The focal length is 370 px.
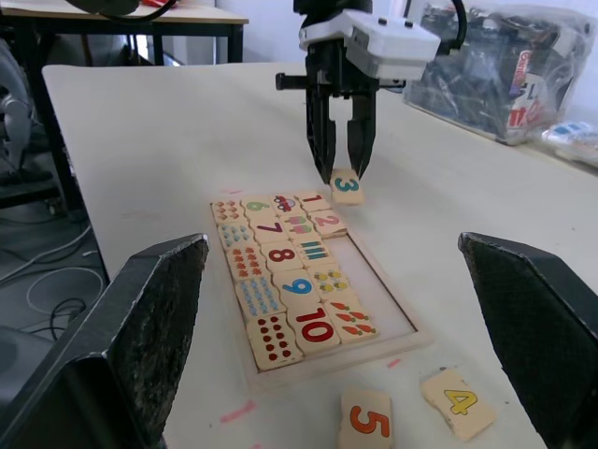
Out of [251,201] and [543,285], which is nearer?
[543,285]

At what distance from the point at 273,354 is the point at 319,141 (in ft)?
0.65

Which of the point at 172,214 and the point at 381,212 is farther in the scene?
the point at 381,212

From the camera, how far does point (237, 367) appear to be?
0.700 feet

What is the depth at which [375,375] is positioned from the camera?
0.720 feet

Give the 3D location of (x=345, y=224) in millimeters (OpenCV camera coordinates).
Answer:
(44, 1, 344)

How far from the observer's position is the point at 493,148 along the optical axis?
0.59 m

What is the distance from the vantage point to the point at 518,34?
533mm

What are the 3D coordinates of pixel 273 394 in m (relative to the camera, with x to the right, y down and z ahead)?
(-0.014, 0.094, 0.202)

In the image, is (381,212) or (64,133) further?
(64,133)

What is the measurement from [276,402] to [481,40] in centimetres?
62.4

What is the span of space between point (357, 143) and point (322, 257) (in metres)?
0.12

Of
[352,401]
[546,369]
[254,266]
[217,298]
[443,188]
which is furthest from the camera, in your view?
[443,188]

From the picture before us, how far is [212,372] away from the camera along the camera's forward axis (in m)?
0.21

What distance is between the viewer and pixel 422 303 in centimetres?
27.4

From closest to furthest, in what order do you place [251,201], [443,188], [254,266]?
1. [254,266]
2. [251,201]
3. [443,188]

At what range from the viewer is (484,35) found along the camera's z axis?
572mm

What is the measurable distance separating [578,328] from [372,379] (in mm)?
174

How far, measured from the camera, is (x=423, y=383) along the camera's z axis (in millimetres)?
218

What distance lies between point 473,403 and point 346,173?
220 mm

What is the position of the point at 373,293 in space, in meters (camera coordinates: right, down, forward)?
(0.056, 0.052, 0.275)

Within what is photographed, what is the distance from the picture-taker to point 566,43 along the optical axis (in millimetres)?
509

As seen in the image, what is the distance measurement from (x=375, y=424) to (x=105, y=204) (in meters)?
0.28
